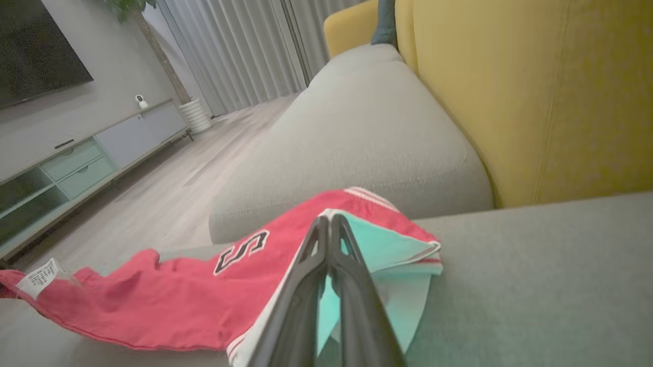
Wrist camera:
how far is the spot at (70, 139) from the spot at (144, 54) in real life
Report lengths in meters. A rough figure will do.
Roughly 1.39 meters in a straight line.
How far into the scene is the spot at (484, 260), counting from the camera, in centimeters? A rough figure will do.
The camera is 21 centimeters from the spot at (484, 260).
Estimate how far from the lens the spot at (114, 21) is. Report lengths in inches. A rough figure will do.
97 inches from the camera.
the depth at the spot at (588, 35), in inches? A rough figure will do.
Around 9 inches.
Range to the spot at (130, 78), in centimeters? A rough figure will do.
It's about 260 centimeters away.
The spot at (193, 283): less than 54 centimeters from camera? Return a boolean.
True
